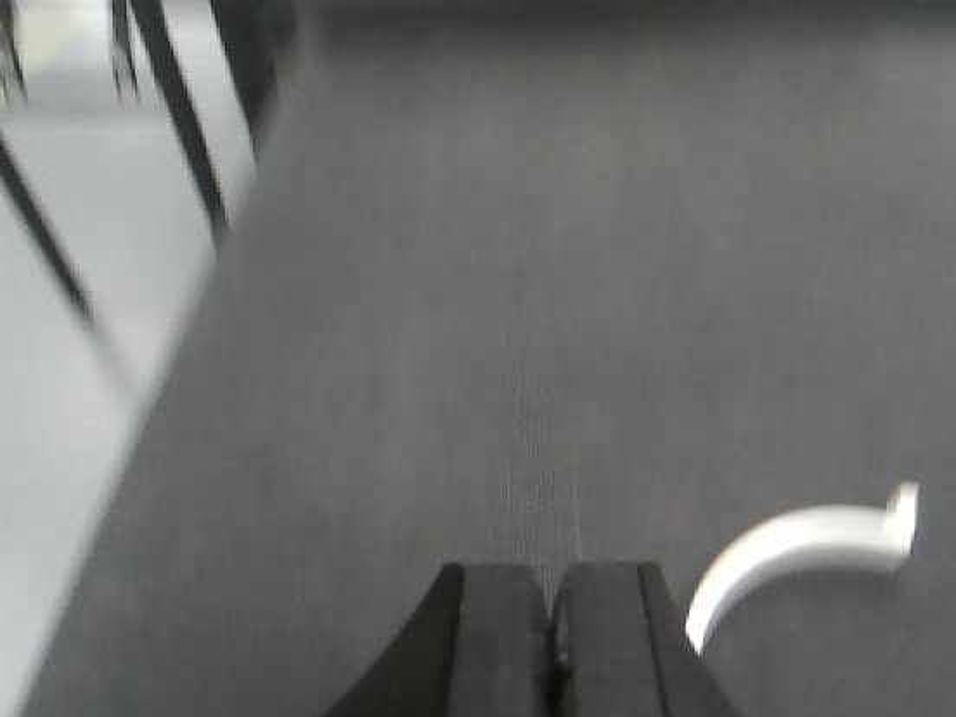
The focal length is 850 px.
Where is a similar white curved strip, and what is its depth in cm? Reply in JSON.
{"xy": [825, 536], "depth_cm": 40.5}
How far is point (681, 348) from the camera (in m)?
0.50
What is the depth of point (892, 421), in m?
0.46
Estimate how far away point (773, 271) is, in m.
0.55
